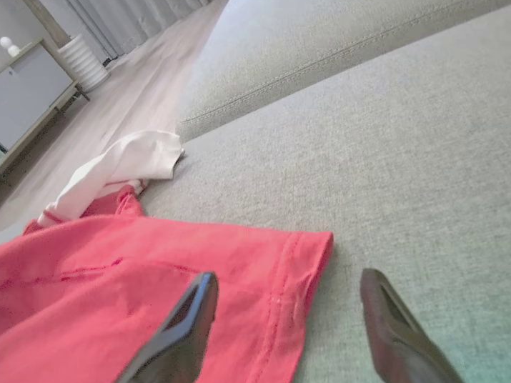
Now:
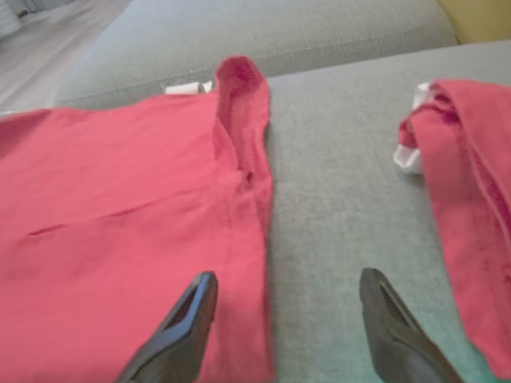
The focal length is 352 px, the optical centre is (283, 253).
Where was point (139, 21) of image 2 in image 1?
[236, 34]
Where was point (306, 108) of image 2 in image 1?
[465, 63]
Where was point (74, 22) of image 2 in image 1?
[152, 59]
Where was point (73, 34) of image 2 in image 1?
[153, 69]
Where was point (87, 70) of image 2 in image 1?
[202, 88]
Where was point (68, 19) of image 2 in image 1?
[146, 57]
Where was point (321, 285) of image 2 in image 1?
out of view
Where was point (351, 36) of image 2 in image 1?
out of view
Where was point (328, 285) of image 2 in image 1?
out of view
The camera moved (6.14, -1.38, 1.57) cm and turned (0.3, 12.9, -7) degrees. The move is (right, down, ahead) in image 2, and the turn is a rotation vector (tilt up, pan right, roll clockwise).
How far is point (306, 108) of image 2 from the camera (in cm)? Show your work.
In image 1: (465, 63)
Lens distortion: small
With the camera's turn undone = (465, 63) rotated by (-0.3, -12.9, 7) degrees = (392, 99)
Parallax in x = 392 − 306 = 86 px
Pixels from centre = 392 − 283 = 109 px
Depth = (focal length × move right − pixels from centre × move ahead) / parallax = (352 × 6.14 − 109 × 1.57) / 86 = (2161.28 − 171.13) / 86 = 1990.15 / 86 = 23.1 cm
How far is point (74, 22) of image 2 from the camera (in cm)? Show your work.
In image 1: (152, 59)
Lens distortion: too large to triangulate
Depth by eye ≈ 233.6 cm
